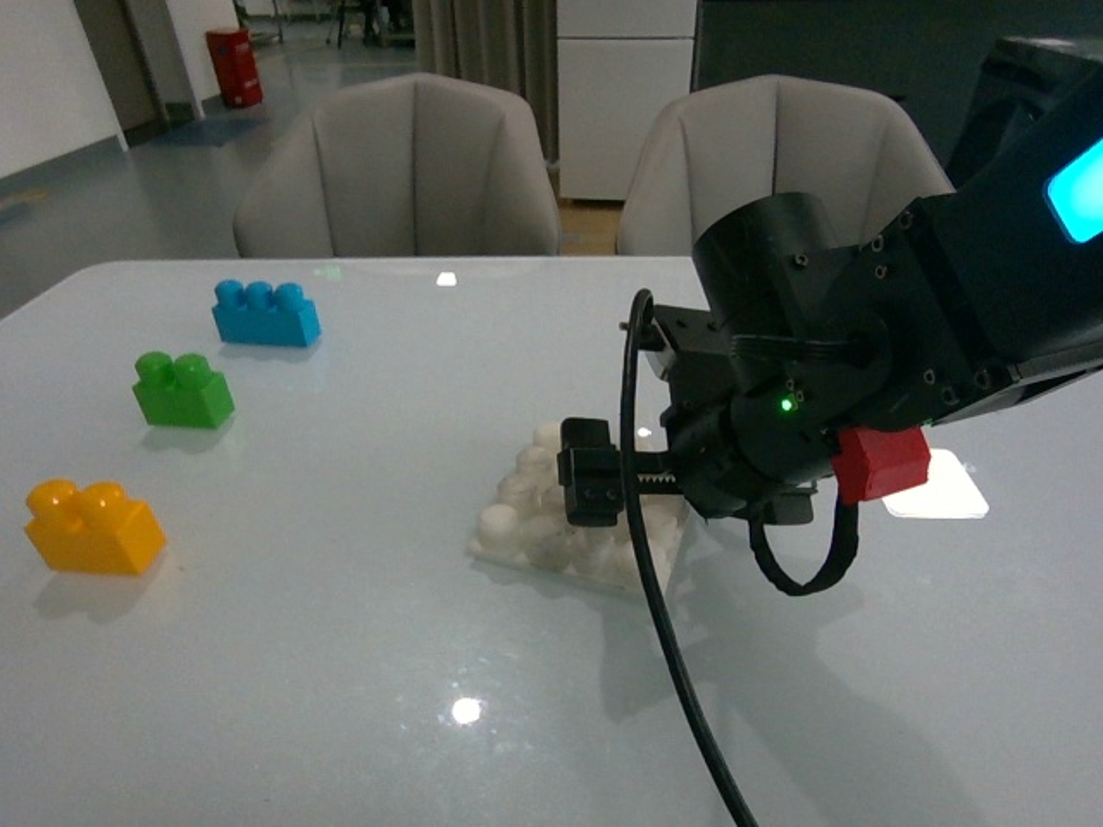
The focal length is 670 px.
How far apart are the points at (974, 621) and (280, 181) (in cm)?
97.7
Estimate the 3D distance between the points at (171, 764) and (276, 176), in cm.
84.6
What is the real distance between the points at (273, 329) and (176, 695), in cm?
37.2
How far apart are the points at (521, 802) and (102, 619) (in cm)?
28.9
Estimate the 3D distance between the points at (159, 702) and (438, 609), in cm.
16.0
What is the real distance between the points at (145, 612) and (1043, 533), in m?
0.581
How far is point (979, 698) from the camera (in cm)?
35.9
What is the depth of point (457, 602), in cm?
41.4
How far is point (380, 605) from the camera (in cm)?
41.6
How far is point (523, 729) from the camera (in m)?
0.341
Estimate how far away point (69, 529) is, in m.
0.411
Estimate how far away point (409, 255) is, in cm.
109.3
